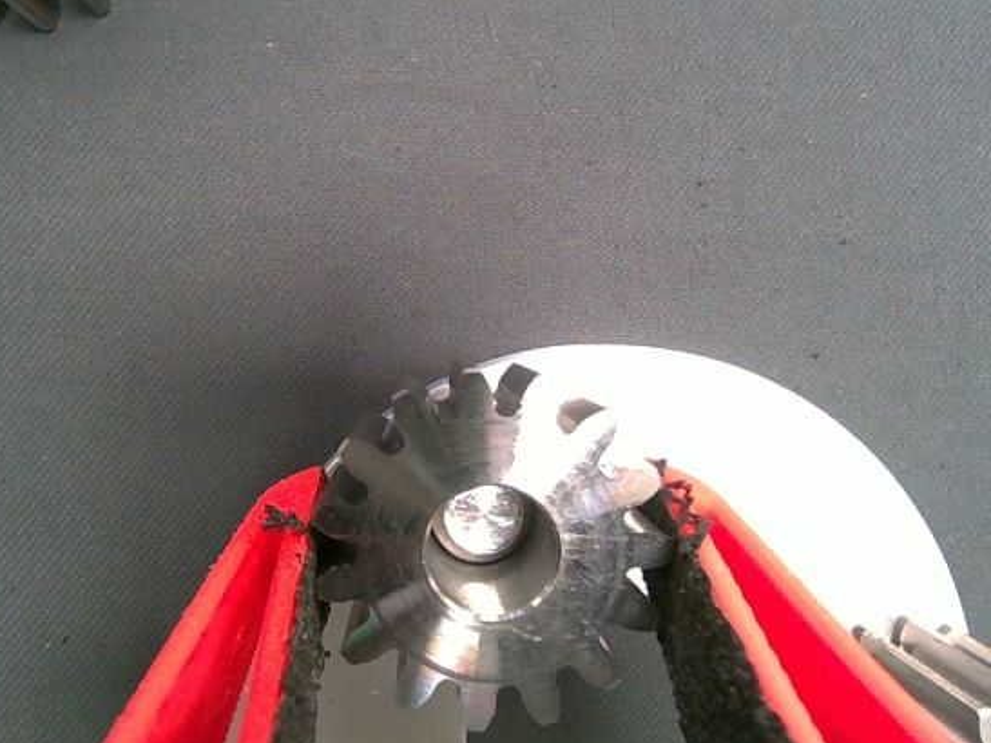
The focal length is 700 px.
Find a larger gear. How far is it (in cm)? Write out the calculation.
Location: (490, 530)
Opposite edges: (333, 564), (659, 531)
Span in pixels = sqrt((659 - 333)^2 + (564 - 531)^2) = 328 px
Actual span ≈ 3.8 cm
Depth = focal length * actual span / span in pixels = 700 * 3.8 / 328 = 8.1 cm
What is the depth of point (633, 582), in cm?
8.0
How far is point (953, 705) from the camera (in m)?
0.102
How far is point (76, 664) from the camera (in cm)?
12.3
